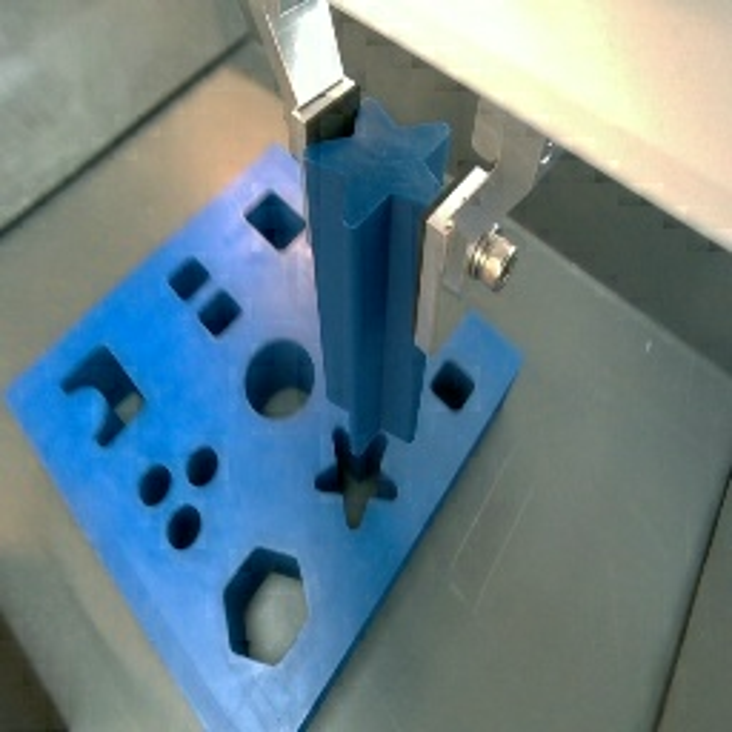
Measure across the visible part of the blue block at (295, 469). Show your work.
Physical size ≈ 22.7 cm
Endpoints: (124, 284), (394, 576)
Apparent size = √((394 − 124)² + (576 − 284)²) = 398 px
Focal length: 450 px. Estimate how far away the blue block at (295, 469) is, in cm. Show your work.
Distance = focal length × physical size ÷ apparent size = 450 × 22.7 ÷ 398 = 25.7 cm
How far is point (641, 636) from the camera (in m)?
0.266
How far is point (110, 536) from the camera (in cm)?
23.7
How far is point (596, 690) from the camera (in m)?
0.254
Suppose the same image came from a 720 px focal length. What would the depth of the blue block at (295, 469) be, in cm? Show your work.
Distance = focal length × physical size ÷ apparent size = 720 × 22.7 ÷ 398 = 41.1 cm
